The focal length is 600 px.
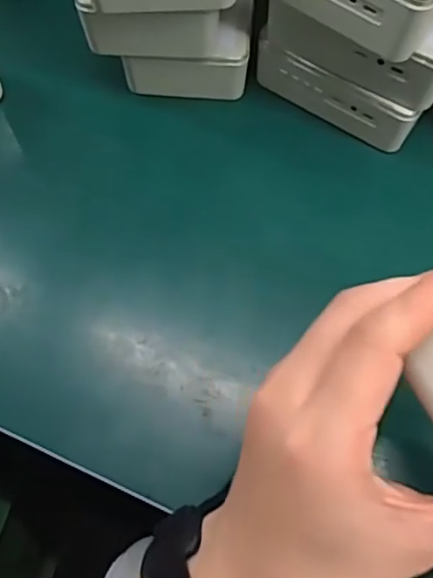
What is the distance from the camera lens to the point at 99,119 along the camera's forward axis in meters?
0.512

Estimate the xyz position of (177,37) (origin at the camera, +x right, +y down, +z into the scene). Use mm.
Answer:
(-30, -189, 430)

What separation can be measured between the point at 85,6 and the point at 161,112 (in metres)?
0.133

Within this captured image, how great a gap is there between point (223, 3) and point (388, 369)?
306 mm

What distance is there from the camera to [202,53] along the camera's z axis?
444 millimetres

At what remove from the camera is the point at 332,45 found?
434 millimetres

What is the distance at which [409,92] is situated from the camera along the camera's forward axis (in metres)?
0.424

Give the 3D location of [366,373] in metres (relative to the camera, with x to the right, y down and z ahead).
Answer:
(0.045, 0.025, 0.190)

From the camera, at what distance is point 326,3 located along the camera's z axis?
37.6cm

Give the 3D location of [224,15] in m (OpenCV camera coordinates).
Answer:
(0.006, -0.223, 0.465)

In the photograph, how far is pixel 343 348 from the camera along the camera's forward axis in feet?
0.652

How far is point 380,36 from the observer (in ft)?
1.214

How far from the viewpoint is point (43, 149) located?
507 mm

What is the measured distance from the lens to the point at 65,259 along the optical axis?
1.684ft
